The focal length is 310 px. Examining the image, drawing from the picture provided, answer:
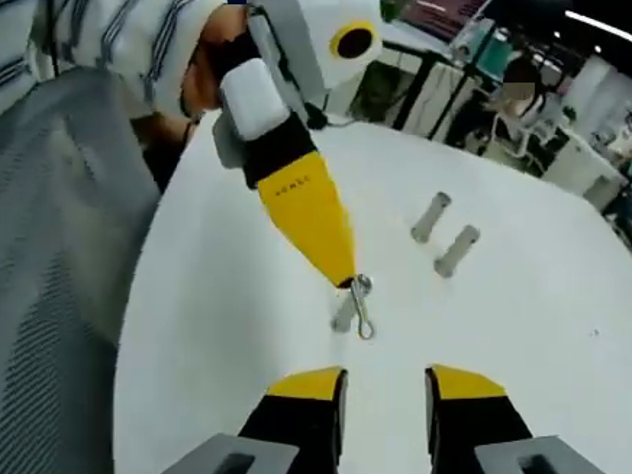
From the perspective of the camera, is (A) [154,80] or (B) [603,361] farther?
(B) [603,361]

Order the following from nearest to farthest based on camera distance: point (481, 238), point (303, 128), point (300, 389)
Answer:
point (300, 389), point (303, 128), point (481, 238)

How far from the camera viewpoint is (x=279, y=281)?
271 millimetres

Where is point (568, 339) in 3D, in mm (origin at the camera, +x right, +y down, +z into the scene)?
(325, 142, 288)

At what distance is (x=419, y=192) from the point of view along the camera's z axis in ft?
1.44

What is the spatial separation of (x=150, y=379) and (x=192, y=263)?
11.1 cm

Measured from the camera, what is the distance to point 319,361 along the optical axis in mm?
227

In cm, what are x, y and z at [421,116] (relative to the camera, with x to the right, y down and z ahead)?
(70.9, -85.1, 194.7)

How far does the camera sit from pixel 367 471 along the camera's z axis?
167mm

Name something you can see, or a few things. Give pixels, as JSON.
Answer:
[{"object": "cotter pin", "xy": [358, 306]}]

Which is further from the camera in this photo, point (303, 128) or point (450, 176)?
point (450, 176)

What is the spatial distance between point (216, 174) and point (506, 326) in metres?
0.38

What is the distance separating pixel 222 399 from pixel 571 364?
0.39 metres

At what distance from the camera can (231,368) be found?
0.678 ft

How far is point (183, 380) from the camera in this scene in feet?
0.62

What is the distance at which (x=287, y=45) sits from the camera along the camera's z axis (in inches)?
5.52

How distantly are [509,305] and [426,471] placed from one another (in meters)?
0.23

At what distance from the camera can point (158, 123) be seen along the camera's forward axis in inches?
22.61
